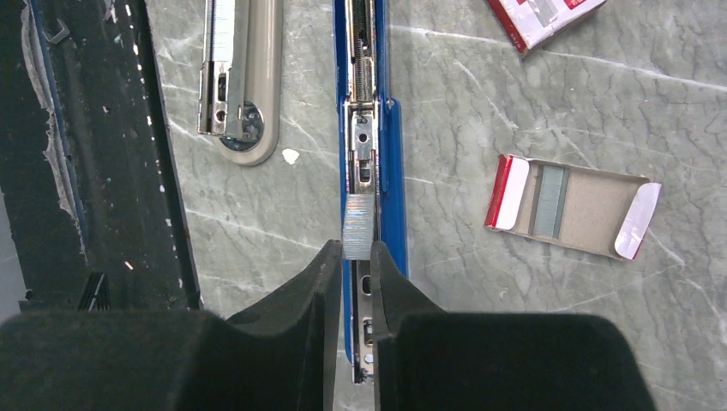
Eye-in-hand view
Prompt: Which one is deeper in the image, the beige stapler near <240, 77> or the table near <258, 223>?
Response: The table is deeper.

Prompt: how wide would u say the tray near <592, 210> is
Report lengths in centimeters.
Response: Close to 4.1 cm.

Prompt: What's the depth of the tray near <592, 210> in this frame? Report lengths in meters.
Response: Roughly 0.184 m from the viewpoint.

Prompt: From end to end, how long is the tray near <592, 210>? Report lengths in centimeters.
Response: I make the tray near <592, 210> about 7.3 cm.

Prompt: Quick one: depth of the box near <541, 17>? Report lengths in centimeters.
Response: Around 16.9 cm.

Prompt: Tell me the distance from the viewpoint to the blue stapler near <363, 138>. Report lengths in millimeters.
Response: Roughly 176 mm.

